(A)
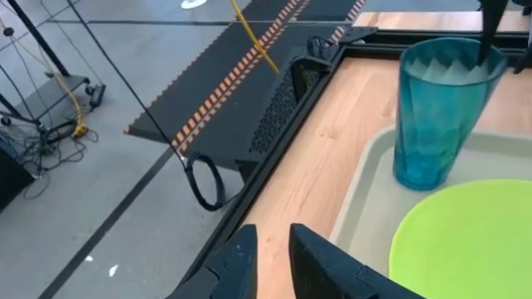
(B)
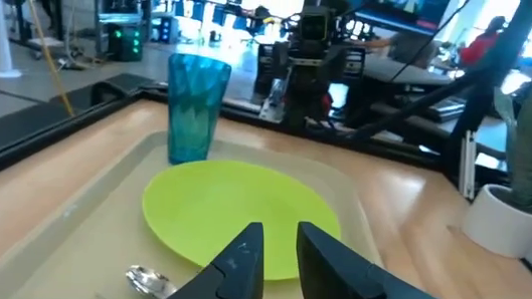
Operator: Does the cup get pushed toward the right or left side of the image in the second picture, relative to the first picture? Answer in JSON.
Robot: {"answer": "left"}
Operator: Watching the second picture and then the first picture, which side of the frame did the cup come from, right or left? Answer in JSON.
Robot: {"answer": "left"}
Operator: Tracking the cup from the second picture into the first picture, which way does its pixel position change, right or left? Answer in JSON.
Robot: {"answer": "right"}
